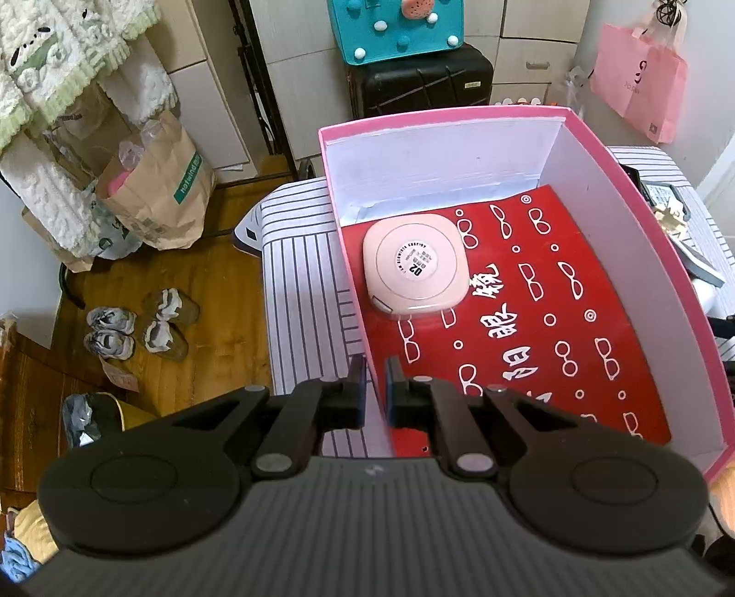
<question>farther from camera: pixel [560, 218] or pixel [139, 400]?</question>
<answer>pixel [139, 400]</answer>
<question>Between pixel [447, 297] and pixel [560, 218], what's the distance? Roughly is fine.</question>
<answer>roughly 6 inches</answer>
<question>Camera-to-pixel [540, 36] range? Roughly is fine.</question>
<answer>roughly 32 inches</answer>
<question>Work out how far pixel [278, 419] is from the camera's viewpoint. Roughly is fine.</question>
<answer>roughly 3 inches</answer>
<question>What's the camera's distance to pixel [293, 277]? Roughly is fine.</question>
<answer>roughly 11 inches</answer>
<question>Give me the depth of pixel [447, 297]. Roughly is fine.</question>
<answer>roughly 9 inches</answer>
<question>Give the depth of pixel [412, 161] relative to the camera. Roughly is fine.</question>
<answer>roughly 10 inches</answer>
